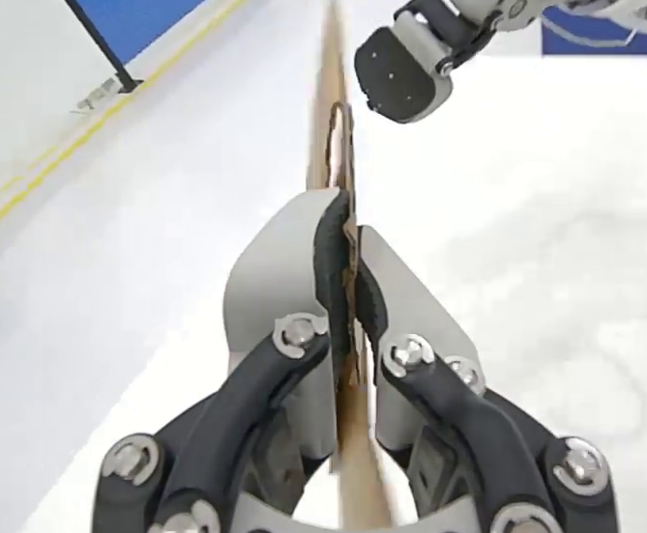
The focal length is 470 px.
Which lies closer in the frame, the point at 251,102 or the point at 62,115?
the point at 251,102

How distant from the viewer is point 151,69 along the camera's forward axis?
9.586ft

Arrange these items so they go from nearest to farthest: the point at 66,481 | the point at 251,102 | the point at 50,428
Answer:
the point at 66,481
the point at 50,428
the point at 251,102

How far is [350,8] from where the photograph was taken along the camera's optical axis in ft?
8.437

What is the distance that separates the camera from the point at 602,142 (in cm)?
49.0

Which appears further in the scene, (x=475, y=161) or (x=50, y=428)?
(x=50, y=428)

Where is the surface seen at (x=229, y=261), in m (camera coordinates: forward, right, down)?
(1.573, -0.312, -0.019)

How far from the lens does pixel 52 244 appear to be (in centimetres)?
201.6

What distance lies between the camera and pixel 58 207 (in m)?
2.216

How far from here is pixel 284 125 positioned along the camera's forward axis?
1.990 m

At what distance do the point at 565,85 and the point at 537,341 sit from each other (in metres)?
0.371

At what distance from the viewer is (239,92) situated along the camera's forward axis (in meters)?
2.333

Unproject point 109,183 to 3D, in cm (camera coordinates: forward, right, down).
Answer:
(218.6, -100.0, -38.7)

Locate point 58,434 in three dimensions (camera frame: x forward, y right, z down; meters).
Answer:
(1.363, -0.752, 0.478)

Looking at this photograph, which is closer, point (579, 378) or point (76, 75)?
point (579, 378)

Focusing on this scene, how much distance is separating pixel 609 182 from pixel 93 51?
2974 mm

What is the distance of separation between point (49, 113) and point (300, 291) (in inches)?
118.25

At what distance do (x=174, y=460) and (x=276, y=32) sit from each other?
296.2cm

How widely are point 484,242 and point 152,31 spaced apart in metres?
3.098

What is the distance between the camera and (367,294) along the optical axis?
0.359 feet

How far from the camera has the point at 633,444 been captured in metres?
0.321

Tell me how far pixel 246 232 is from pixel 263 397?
1585 millimetres

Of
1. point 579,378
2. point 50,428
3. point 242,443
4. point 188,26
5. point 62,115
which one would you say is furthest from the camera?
point 188,26
